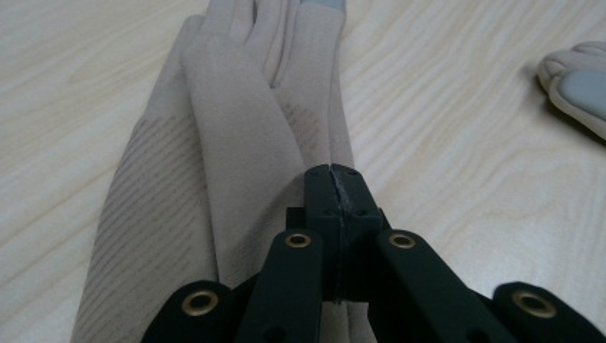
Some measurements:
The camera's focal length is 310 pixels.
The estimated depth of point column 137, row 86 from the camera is 0.136 meters.
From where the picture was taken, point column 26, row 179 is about 0.113 meters away.
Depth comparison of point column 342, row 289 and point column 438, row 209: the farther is point column 438, row 209.
